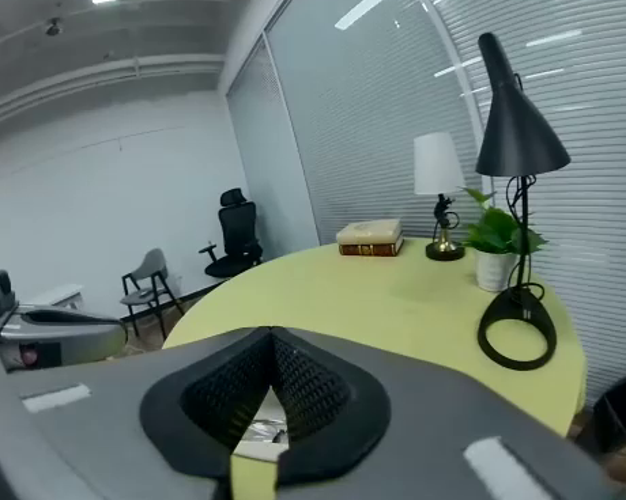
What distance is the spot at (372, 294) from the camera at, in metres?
0.544 m

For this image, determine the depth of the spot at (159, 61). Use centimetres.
116.5 cm

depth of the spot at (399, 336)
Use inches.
15.1 in

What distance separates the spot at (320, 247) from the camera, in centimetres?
99.3 cm

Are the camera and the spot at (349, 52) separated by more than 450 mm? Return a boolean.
true

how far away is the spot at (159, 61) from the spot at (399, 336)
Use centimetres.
271.8 cm

